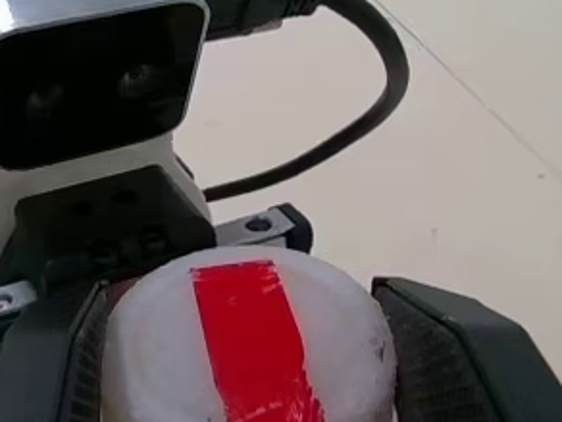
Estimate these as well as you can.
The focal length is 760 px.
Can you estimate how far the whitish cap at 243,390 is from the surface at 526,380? Approximately 29 mm.
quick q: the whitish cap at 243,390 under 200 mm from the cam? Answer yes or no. Yes.
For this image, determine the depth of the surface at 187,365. Approximately 88 mm.
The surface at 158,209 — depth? Approximately 159 mm.
